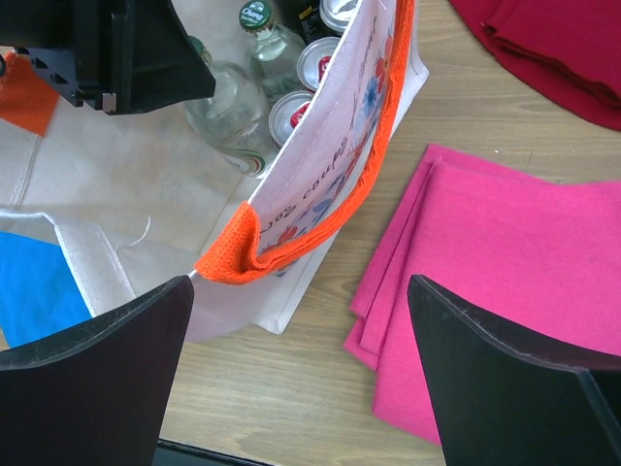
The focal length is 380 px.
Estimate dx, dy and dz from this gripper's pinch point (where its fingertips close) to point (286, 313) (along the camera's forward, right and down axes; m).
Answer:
(0.259, -0.022, 0.064)

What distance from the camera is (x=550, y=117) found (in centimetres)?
40.0

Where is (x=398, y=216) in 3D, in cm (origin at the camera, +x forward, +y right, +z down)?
(39.0, 8.7, -1.8)

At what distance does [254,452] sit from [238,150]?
0.303 metres

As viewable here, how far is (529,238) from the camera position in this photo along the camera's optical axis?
351 millimetres

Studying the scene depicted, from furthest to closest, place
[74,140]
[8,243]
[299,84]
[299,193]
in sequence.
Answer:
[8,243] → [299,84] → [74,140] → [299,193]

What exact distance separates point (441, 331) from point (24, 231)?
9.13 inches

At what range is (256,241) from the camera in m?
0.177

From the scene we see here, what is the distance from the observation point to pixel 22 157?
0.230 m

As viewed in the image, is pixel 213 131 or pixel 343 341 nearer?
pixel 213 131

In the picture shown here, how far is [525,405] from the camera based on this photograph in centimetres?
6.8

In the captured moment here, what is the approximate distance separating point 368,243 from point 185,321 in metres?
0.289

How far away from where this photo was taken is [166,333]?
0.406 ft

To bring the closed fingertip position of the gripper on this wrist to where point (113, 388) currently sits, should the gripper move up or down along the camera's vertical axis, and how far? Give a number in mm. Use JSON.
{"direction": "down", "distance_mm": 18}

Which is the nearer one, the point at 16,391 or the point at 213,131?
the point at 16,391

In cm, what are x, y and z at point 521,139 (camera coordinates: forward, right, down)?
(40.1, 22.1, -10.1)

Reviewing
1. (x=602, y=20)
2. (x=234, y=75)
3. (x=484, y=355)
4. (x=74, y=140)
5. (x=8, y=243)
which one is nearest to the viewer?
(x=484, y=355)

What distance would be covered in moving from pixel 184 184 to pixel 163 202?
3.1 cm

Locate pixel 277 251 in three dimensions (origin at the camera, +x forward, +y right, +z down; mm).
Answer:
(208, -19, 9)

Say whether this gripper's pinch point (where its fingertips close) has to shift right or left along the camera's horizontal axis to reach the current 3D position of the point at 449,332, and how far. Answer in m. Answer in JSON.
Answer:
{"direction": "right", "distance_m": 0.044}

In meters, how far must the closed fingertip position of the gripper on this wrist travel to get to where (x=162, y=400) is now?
0.061

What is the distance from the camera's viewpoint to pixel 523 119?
1.328 ft

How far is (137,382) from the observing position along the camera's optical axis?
0.103 meters

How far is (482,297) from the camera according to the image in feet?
1.124

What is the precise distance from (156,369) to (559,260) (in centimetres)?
35.5

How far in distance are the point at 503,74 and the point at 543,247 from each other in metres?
0.203

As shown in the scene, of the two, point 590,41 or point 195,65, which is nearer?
point 195,65
